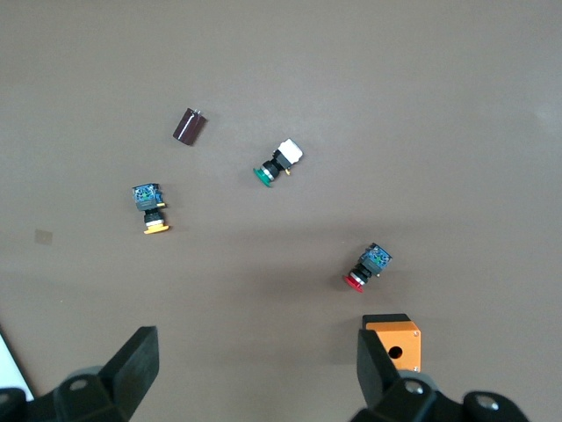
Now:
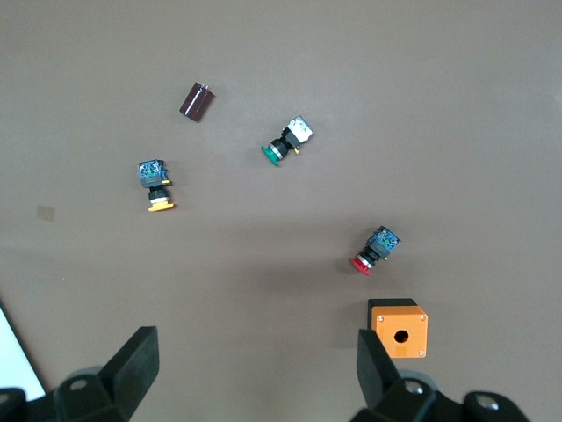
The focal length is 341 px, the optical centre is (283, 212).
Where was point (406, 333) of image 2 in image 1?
[400, 349]
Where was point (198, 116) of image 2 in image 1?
[190, 140]
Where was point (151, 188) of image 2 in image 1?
[146, 211]
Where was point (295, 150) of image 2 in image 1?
[286, 171]
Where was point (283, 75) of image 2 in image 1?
[273, 98]
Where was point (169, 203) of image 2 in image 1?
[165, 225]
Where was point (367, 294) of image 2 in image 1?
[361, 310]
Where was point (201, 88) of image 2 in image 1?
[193, 113]
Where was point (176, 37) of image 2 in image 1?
[169, 64]
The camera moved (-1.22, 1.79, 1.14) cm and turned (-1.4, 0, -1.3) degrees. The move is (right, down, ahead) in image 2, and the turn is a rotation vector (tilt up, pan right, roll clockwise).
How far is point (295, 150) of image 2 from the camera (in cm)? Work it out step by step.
Match in image 1: (286, 171)
Lens distortion: small
Without the rotation = (286, 171) rotated by (1.4, 0, 1.3) degrees = (287, 163)
Parallax in y = 163 - 150 = 13 px
Pixels from centre = 163 - 212 = -49 px
Depth = (focal length · move down - pixels from centre · move ahead) / parallax = (341 · 1.79 - (-49) · 1.14) / 13 = (610.39 - (-55.86)) / 13 = 666.25 / 13 = 51.2 cm
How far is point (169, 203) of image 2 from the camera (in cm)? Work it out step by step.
Match in image 1: (165, 225)
Lens distortion: small
Without the rotation = (165, 225) rotated by (1.4, 0, 1.3) degrees = (165, 214)
Parallax in y = 214 - 203 = 11 px
Pixels from centre = 214 - 212 = 2 px
Depth = (focal length · move down - pixels from centre · move ahead) / parallax = (341 · 1.79 - 2 · 1.14) / 11 = (610.39 - 2.28) / 11 = 608.11 / 11 = 55.3 cm
